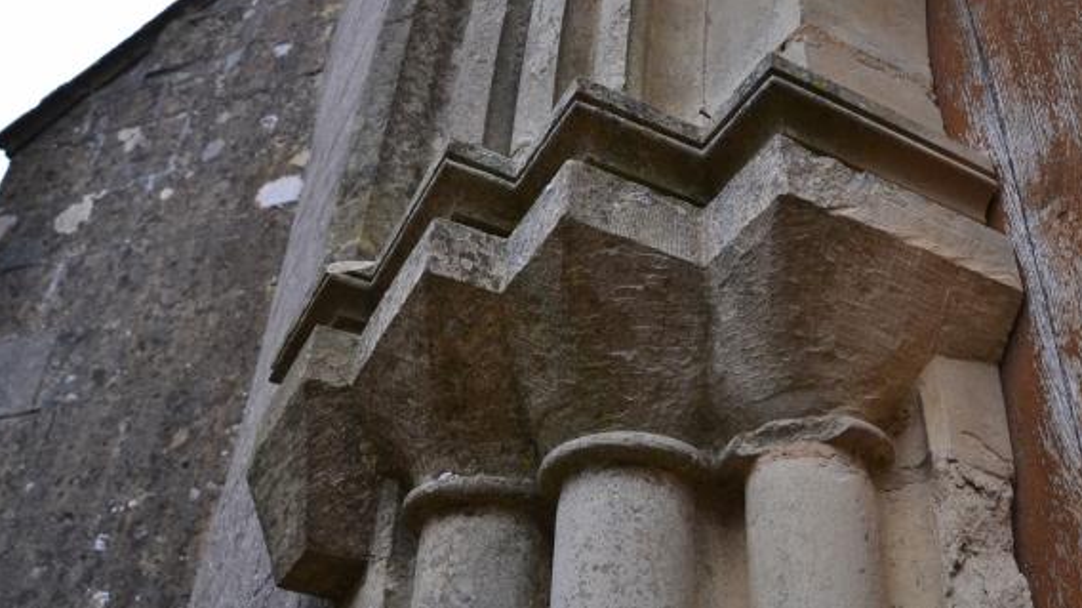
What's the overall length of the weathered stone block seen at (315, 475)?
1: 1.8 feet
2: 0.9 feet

2: 0.9 feet

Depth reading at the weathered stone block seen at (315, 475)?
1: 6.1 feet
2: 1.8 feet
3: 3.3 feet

1: 6.1 feet

